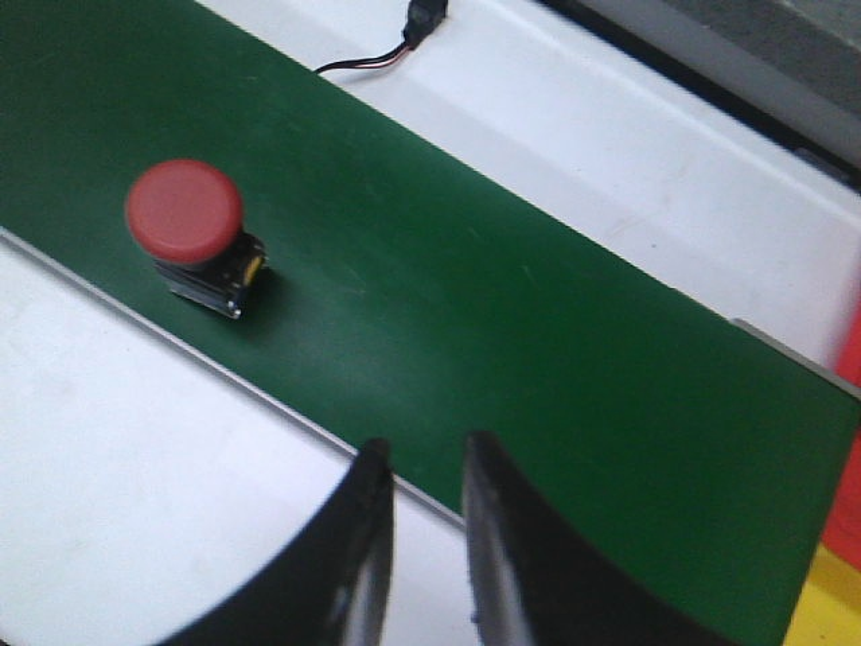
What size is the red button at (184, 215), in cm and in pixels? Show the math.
True size ≈ 3.6 cm
Edges: (184, 159), (184, 263)
Size in the image = 263 - 159 = 104 px
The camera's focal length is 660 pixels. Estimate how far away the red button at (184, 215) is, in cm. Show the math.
Depth = focal length × true size / size in the image = 660 × 3.6 / 104 = 22.8 cm
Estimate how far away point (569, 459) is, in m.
0.297
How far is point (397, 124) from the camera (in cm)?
32.9
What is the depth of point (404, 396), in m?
0.294
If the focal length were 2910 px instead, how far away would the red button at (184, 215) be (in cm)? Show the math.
Depth = focal length × true size / size in the image = 2910 × 3.6 / 104 = 100.7 cm
